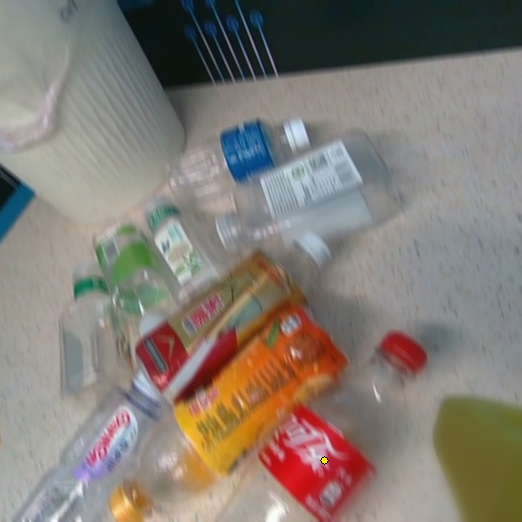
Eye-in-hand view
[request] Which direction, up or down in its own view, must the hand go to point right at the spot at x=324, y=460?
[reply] Move the hand down.
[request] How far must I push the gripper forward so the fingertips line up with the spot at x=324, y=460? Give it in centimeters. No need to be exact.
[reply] 11 centimetres more.
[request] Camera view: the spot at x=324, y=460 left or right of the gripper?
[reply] My answer: right.
